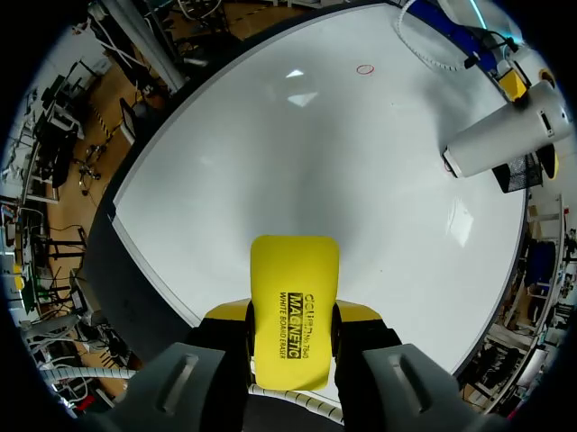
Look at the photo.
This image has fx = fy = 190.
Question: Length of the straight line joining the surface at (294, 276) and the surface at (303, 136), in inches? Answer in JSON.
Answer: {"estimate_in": 5.6}

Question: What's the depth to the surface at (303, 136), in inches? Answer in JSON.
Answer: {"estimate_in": 7.0}

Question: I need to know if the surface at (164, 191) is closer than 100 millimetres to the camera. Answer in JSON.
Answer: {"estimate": false}

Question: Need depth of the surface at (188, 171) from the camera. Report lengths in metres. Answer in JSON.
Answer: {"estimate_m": 0.177}

